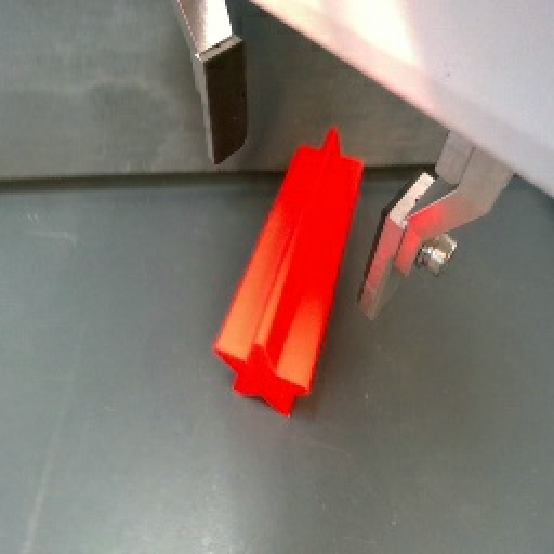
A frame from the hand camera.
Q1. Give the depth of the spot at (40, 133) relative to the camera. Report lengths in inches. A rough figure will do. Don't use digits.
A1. Seven inches.

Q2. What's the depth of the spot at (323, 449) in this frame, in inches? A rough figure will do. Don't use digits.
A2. Five inches.

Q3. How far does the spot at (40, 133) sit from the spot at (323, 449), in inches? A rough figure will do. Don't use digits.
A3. Eight inches.

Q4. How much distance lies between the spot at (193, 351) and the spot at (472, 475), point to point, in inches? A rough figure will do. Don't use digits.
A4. Four inches.

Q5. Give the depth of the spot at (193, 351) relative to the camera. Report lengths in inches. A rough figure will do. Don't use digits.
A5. Six inches.

